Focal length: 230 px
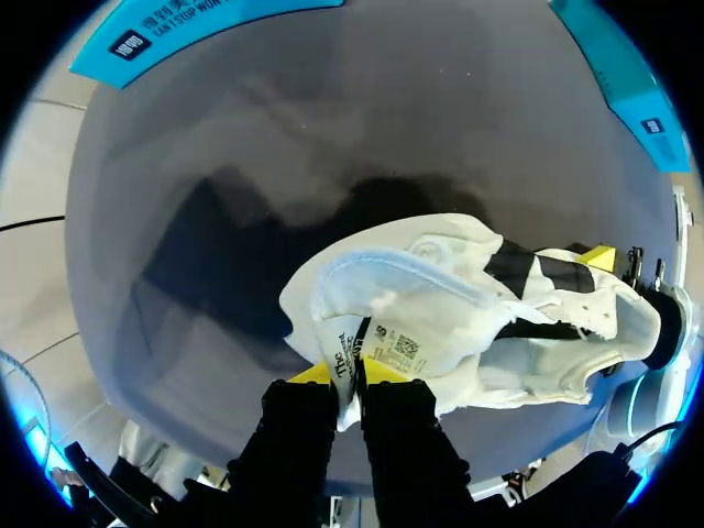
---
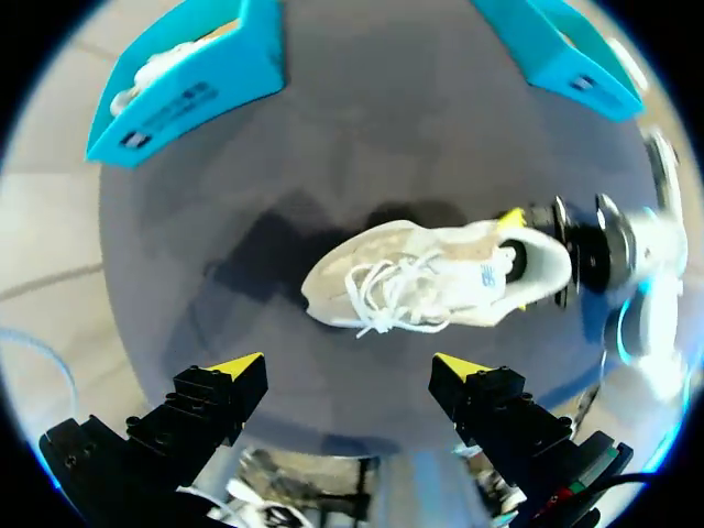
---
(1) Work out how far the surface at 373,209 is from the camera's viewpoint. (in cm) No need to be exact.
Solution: 27 cm
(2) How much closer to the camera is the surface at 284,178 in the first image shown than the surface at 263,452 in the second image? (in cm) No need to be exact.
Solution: 122 cm
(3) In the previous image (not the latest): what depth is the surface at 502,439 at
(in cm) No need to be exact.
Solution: 20 cm
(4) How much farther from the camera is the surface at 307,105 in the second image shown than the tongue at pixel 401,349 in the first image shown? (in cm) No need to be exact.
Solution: 15 cm
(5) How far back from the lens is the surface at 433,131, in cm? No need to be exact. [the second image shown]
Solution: 25 cm
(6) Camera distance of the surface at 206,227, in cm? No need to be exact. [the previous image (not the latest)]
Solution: 17 cm
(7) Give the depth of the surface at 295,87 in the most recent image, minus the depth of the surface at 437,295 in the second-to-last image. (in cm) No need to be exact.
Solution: 15 cm
